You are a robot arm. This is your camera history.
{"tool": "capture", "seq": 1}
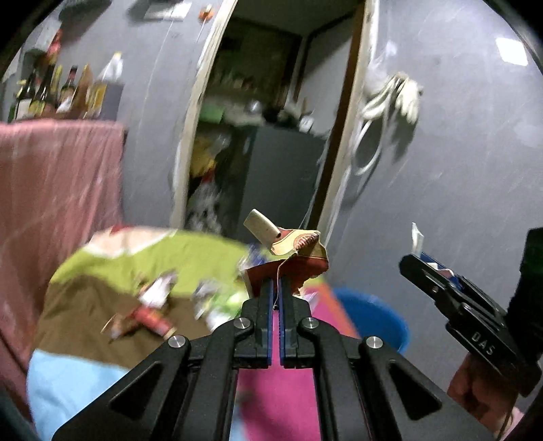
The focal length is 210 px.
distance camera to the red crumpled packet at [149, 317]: 7 inches
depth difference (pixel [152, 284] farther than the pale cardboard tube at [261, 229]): 5 inches
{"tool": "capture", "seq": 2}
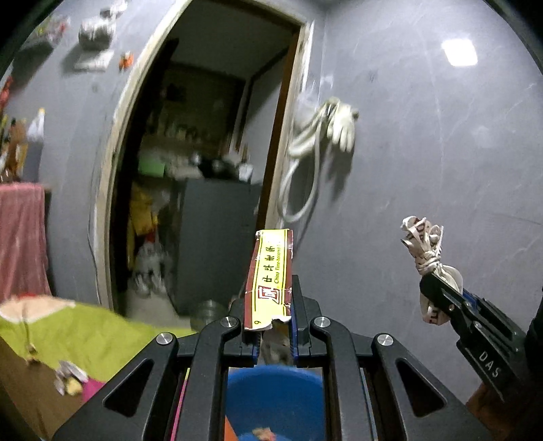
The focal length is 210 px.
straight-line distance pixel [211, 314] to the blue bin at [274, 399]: 29 inches
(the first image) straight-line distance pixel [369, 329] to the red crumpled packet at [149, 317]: 22 inches
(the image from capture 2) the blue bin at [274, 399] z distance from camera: 15 inches
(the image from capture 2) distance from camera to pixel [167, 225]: 55 inches
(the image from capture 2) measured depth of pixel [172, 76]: 59 inches
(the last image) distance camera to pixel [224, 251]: 47 inches
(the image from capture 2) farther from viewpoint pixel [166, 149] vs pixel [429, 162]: pixel [166, 149]
